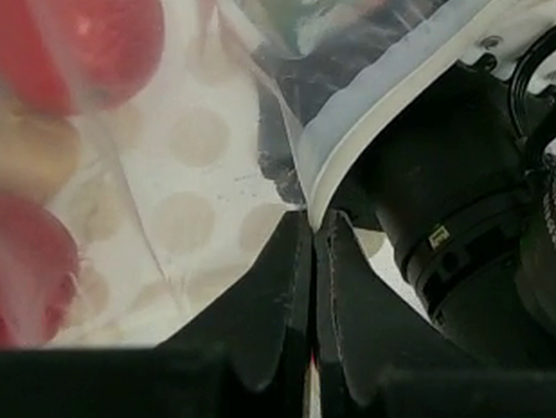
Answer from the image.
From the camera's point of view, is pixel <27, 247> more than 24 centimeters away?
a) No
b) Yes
b

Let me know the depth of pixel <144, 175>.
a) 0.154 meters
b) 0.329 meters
b

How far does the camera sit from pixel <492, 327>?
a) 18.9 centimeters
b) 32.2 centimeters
a

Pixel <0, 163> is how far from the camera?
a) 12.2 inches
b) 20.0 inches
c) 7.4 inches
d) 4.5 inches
a

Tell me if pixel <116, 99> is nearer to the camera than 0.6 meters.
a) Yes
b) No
a

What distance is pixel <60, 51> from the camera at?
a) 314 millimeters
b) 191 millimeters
a

